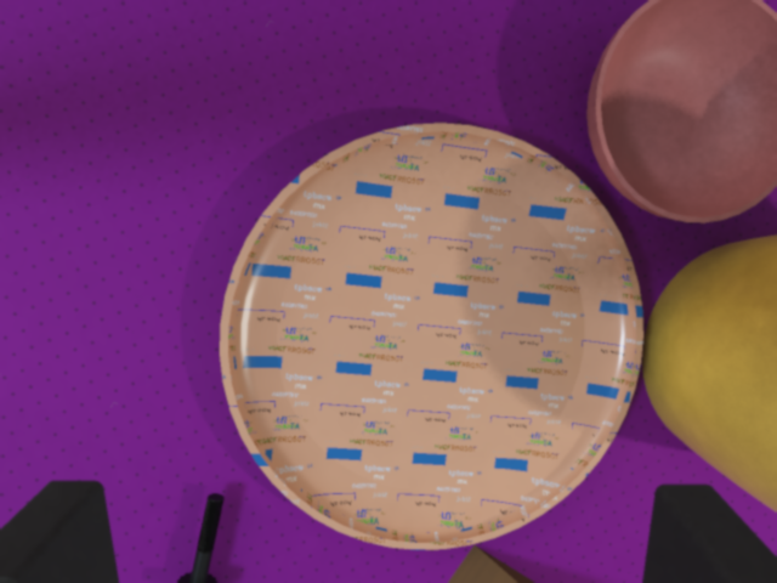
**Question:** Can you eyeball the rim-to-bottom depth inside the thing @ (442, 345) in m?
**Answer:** 0.016 metres

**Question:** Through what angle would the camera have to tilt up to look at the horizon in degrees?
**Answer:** 80 degrees

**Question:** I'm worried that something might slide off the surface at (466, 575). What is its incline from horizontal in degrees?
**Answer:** 33 degrees

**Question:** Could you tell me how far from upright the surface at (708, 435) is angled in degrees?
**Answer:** 4 degrees

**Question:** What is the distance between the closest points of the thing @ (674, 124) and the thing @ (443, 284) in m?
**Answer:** 0.011 metres

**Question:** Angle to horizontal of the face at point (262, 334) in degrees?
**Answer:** 17 degrees

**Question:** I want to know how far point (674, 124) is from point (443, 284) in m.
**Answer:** 0.179 metres

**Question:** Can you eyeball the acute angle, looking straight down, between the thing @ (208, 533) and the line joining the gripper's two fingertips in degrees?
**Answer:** 77 degrees

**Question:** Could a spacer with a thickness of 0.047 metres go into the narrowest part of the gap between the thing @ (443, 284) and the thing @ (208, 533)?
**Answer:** no

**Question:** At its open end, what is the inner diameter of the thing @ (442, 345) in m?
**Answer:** 0.246 metres

